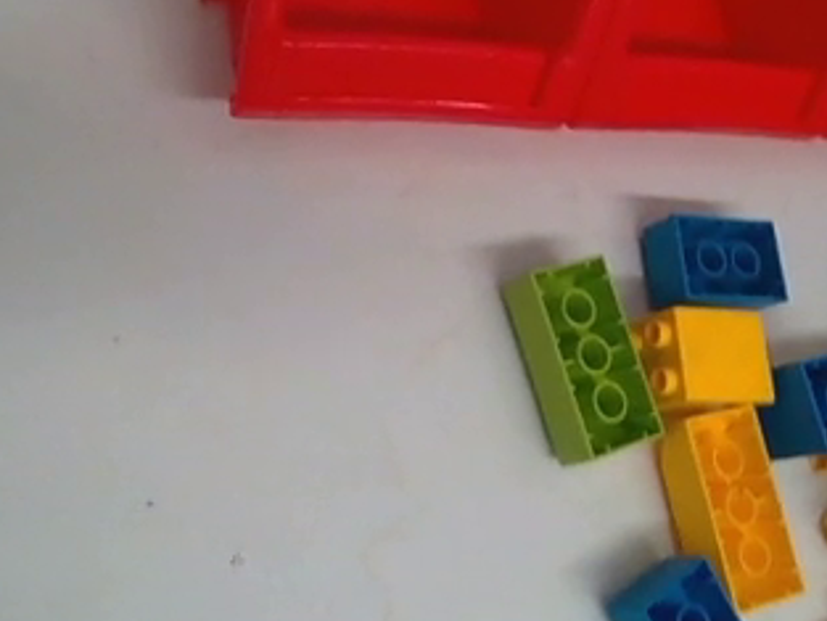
Does moving the orange-yellow brick at pixel (722, 492) a short way to the left in the image take it farther from the long lime green brick at pixel (569, 318)?
Answer: no
A vertical partition drawn in the image halfway between the orange-yellow brick at pixel (722, 492) and the long lime green brick at pixel (569, 318) splits the picture in two. Which part holds the long lime green brick at pixel (569, 318): right or left?
Answer: left
